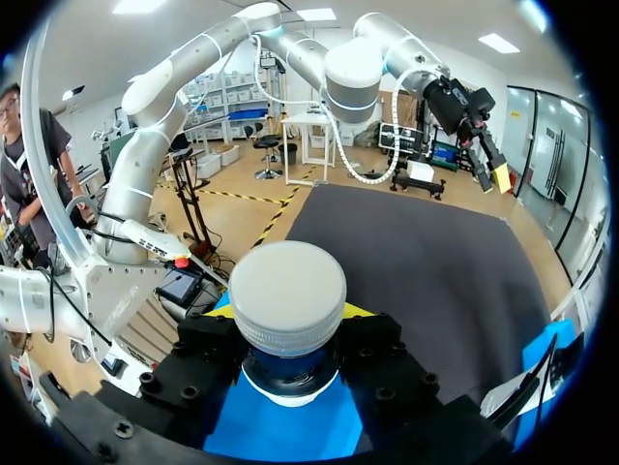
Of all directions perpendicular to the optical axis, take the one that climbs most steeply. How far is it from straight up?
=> approximately 39°
